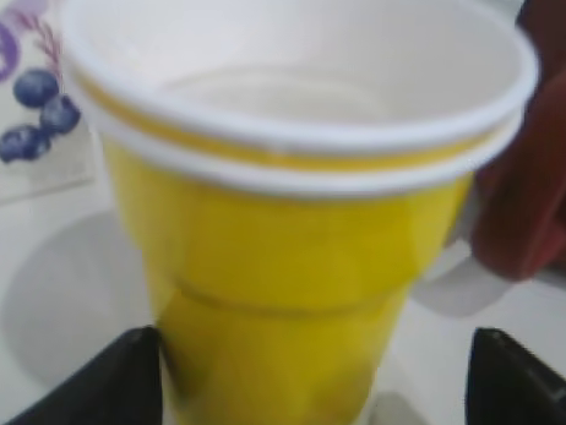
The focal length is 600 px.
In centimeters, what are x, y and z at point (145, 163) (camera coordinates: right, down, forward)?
(-1.7, -0.6, 7.6)

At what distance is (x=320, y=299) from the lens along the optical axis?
0.085 meters

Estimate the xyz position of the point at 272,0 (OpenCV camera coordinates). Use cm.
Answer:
(-0.2, -4.2, 11.9)

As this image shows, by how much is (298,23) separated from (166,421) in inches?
3.43

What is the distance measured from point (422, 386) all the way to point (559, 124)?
0.219ft

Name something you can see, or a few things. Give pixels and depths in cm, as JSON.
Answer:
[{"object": "yellow cup", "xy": [288, 218], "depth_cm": 7.4}]

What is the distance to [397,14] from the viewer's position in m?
0.116

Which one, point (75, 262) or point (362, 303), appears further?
point (75, 262)

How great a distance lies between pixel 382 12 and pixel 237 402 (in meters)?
0.078

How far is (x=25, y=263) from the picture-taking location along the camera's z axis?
163mm

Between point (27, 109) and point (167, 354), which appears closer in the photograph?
point (167, 354)

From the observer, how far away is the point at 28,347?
14.2 centimetres

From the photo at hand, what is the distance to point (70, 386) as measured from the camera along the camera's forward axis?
0.291 feet

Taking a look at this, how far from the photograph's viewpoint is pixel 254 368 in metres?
0.099

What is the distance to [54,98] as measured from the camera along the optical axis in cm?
17.3

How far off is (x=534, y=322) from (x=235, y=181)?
0.121m

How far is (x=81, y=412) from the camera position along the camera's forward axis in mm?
82
